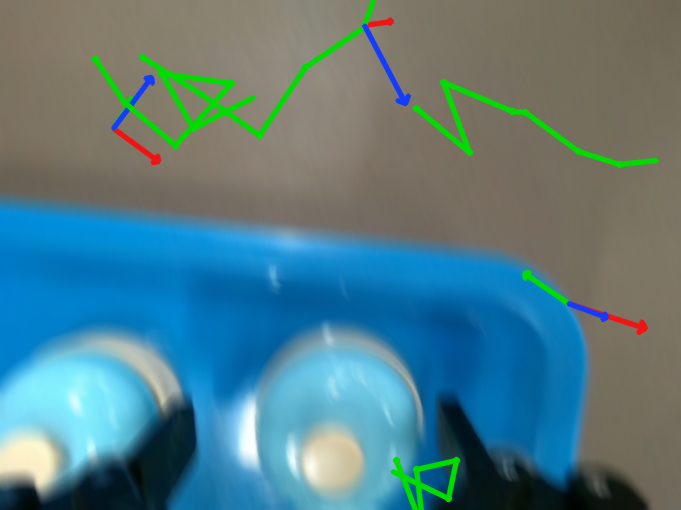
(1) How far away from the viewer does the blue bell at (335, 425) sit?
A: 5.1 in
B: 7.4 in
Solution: A
